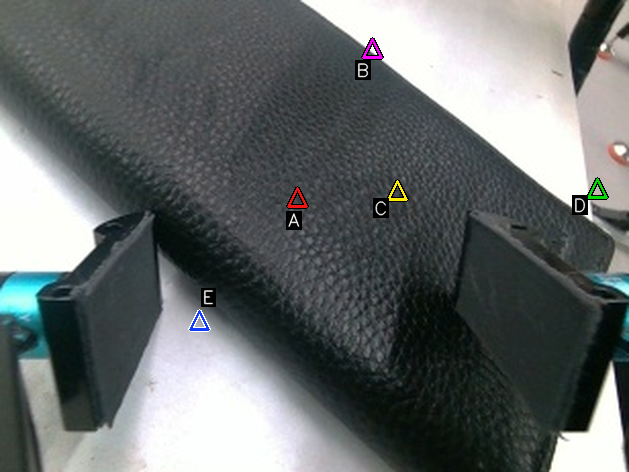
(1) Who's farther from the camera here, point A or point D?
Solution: point D
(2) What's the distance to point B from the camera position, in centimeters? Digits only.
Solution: 17.3
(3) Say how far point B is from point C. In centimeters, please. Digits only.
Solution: 8.3
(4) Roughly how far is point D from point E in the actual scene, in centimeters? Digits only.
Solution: 139.9
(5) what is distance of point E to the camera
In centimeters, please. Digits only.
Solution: 10.1
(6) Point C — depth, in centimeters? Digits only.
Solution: 11.6
